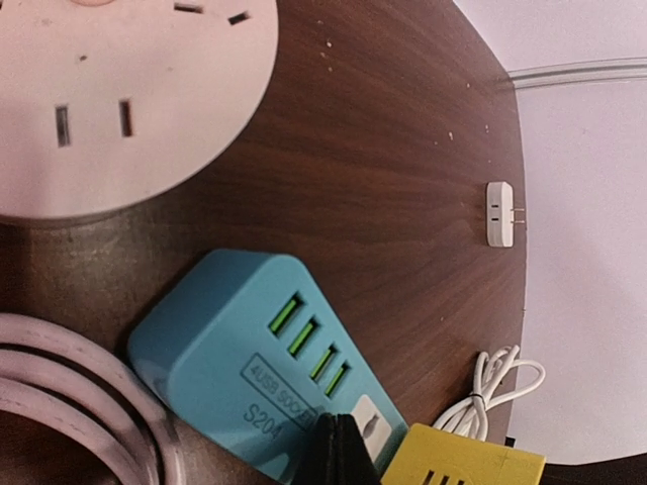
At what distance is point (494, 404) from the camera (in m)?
0.277

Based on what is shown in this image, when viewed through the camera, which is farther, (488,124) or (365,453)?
(488,124)

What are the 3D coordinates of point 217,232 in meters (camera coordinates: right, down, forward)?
(-0.036, -0.006, 0.102)

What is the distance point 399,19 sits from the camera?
7.23 inches

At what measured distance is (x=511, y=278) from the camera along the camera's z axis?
0.404 meters

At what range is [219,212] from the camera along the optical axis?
10.2cm

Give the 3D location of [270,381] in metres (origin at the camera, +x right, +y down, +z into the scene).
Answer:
(-0.015, 0.032, 0.080)

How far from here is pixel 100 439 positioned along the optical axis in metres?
0.060

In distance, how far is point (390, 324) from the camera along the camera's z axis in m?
0.178

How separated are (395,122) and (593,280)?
1.682 ft

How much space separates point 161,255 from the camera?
3.46 inches

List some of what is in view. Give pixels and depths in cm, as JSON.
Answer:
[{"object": "blue strip", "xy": [234, 354], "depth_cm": 7.2}, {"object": "white plug", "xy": [497, 214], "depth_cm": 29.9}, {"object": "pink round socket", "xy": [122, 91], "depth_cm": 5.2}, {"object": "yellow plug", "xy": [465, 464], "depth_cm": 10.4}]

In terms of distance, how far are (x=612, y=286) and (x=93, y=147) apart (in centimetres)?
65.2

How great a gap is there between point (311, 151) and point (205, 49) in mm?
70

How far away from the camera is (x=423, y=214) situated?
0.202 m

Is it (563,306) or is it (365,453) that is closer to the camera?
(365,453)

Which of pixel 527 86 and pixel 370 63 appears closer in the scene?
pixel 370 63

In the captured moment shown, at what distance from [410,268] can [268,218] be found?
10.4 centimetres
